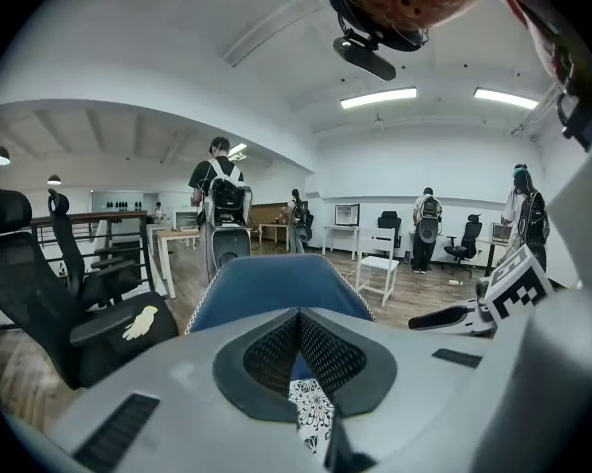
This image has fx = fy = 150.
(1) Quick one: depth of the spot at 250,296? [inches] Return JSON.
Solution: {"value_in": 11.7}
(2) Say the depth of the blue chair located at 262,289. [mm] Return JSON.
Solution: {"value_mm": 311}
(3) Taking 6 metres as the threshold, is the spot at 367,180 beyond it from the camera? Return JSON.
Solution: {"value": false}
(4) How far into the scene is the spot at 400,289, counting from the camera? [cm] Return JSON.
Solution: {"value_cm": 165.7}
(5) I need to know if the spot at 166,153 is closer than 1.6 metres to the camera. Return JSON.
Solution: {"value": false}
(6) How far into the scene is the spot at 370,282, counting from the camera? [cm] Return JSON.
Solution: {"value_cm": 192.6}
